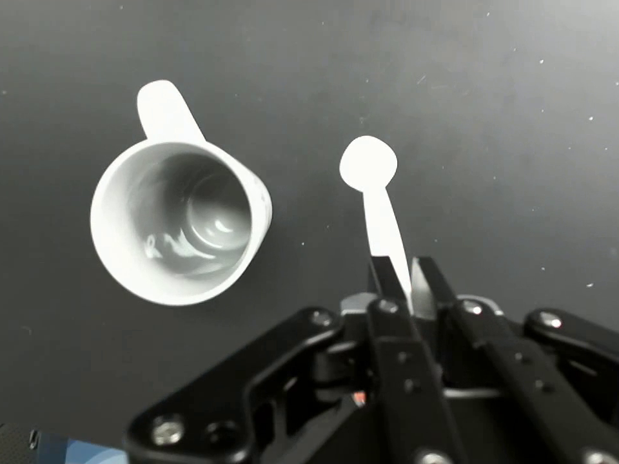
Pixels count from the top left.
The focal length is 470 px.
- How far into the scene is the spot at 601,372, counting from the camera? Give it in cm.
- 11 cm.
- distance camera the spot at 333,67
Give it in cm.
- 36 cm.
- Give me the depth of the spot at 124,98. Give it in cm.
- 36 cm.
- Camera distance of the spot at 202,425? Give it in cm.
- 9 cm.
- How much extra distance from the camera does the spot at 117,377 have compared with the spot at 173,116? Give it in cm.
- 12 cm.
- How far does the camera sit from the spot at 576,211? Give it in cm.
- 36 cm.
